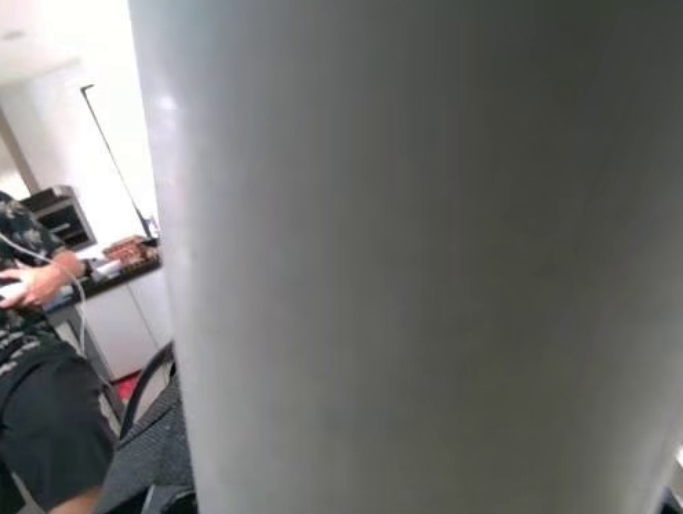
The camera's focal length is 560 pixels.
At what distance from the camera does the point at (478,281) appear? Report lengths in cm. I'd say 4.8 cm.
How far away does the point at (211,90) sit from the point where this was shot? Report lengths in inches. It's roughly 1.9 in from the lens.
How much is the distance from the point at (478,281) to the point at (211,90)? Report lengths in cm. Best guess: 2.8 cm.
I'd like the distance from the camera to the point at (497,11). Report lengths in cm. The depth is 4.2 cm.
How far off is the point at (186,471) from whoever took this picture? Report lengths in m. About 0.070 m from the camera.
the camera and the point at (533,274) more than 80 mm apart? No
